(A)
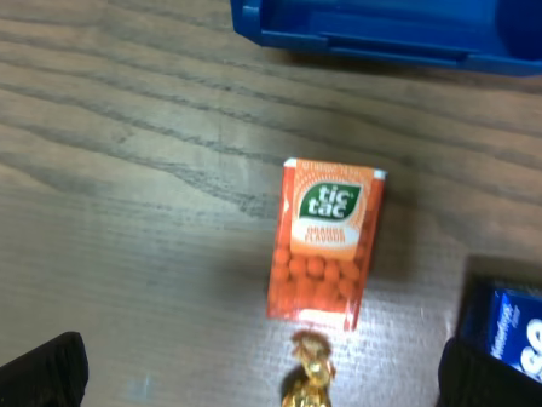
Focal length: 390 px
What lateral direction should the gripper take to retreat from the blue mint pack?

Left.

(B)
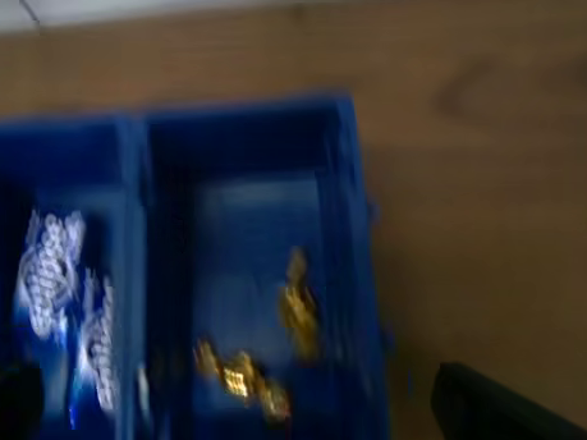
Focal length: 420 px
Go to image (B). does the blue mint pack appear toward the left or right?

Left.

